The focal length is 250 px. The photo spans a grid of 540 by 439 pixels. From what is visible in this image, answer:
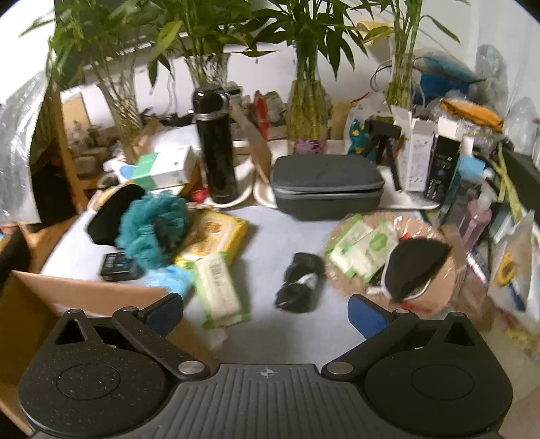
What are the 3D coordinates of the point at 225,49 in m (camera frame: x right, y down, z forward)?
(-0.088, -0.395, 0.427)

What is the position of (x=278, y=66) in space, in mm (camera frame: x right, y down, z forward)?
(43, -677, 856)

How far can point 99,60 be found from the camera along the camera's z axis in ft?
1.308

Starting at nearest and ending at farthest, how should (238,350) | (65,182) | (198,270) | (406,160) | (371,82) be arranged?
(238,350) < (198,270) < (406,160) < (65,182) < (371,82)

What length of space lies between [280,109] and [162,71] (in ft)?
1.997

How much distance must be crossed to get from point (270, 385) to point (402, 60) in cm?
66.5

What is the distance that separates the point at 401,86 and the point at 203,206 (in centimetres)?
54.5

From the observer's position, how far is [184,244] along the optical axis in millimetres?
390

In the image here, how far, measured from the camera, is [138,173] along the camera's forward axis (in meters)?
0.489

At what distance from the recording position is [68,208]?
64.7cm

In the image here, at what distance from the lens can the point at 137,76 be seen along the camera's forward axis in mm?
891

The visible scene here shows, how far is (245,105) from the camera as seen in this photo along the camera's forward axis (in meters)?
0.835

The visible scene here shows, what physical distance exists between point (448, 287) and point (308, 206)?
0.270 m

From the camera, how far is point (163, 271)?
37.4 cm

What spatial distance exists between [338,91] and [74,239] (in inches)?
41.06

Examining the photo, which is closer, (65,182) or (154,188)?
(154,188)

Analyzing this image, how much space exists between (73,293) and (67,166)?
2.408 ft

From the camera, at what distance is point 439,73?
2.096ft

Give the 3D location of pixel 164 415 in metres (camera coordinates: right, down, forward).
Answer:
(-0.019, 0.034, 0.036)

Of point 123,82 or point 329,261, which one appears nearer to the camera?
point 329,261

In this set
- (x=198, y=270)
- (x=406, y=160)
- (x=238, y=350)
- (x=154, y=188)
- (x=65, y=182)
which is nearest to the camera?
(x=238, y=350)

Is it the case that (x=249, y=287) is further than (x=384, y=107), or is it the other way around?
(x=384, y=107)

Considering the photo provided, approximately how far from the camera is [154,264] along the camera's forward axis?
36.8 centimetres
